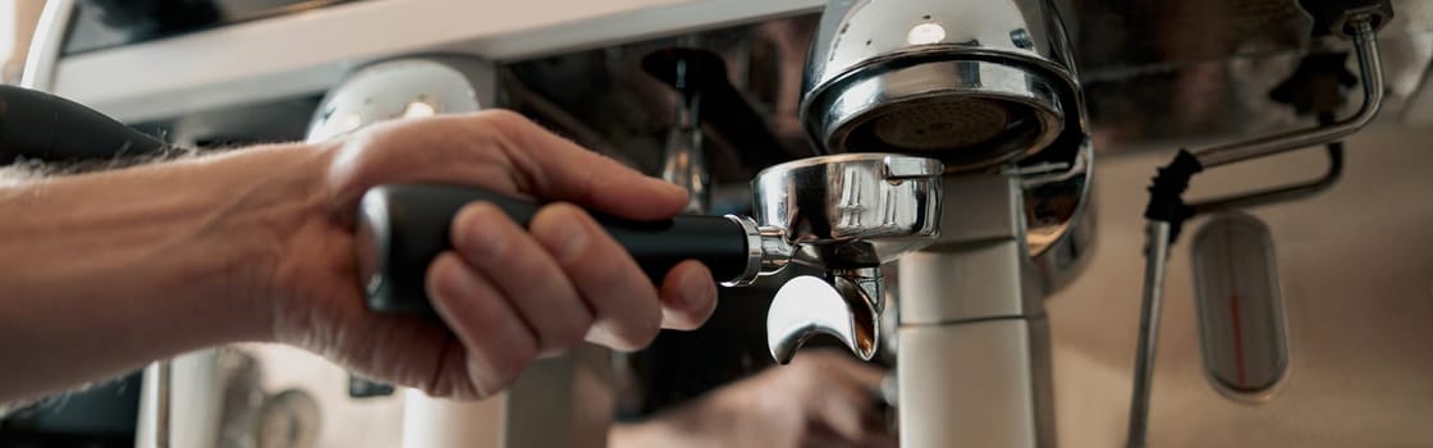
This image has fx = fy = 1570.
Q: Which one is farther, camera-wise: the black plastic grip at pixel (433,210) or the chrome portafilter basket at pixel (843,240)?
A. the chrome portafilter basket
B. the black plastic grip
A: A.
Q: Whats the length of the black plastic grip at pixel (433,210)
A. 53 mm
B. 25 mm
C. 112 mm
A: C.
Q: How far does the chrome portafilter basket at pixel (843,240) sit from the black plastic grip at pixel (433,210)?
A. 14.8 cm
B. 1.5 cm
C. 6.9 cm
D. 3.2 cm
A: A.
